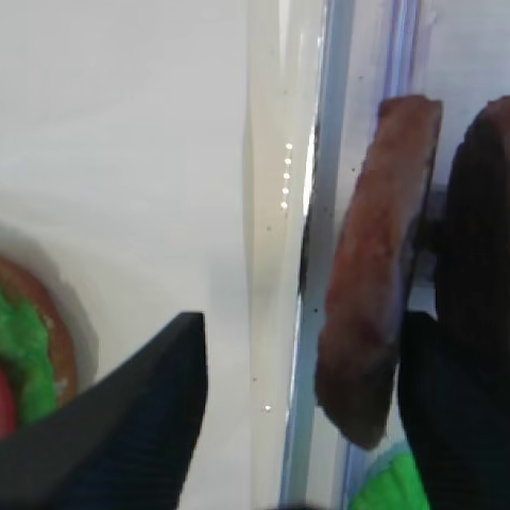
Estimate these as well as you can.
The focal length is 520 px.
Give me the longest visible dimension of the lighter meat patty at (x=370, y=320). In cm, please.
7.8 cm

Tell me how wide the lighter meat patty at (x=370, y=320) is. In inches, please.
0.5 in

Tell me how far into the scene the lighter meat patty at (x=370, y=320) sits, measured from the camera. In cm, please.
10.1 cm

